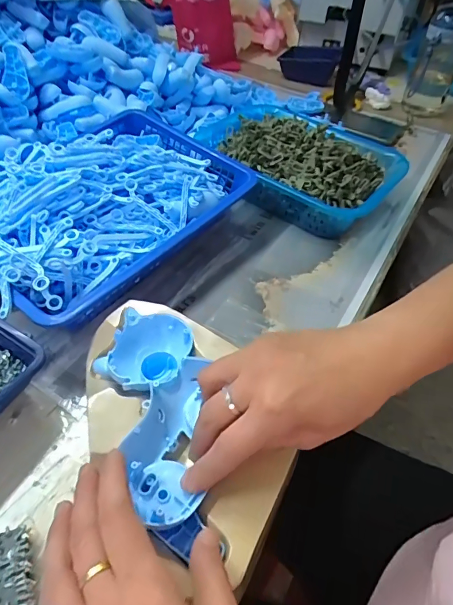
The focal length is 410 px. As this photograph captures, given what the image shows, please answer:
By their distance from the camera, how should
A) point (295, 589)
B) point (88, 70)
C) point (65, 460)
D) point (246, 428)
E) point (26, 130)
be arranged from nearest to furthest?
1. point (246, 428)
2. point (65, 460)
3. point (295, 589)
4. point (26, 130)
5. point (88, 70)

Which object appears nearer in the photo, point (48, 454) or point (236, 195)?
point (48, 454)

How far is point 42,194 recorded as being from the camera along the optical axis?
0.378 m

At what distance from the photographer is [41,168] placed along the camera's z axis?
0.392m

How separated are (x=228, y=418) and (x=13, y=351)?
0.628ft

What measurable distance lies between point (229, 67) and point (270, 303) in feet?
2.466

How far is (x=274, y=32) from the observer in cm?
101.5

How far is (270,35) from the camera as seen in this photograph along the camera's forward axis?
102.1cm

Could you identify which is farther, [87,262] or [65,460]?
[87,262]

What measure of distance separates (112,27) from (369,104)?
502mm

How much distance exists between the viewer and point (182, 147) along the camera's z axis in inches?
20.02

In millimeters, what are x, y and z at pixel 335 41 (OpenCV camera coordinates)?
(269, -642, 976)

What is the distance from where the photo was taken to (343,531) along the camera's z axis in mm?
397

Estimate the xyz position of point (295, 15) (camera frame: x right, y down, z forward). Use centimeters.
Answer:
(17.9, -74.5, 102.2)

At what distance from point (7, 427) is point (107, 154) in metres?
0.280

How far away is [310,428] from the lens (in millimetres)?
247

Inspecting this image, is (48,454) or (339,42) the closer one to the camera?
(48,454)

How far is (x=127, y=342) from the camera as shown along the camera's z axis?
33.9 cm

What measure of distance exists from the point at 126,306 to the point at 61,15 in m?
0.559

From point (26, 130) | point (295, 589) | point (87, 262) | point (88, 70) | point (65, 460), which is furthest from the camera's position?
point (88, 70)

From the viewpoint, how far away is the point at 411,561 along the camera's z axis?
341 mm

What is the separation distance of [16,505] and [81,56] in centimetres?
55.6

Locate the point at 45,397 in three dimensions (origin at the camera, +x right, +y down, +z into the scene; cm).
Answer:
(-15.6, 8.1, 34.8)
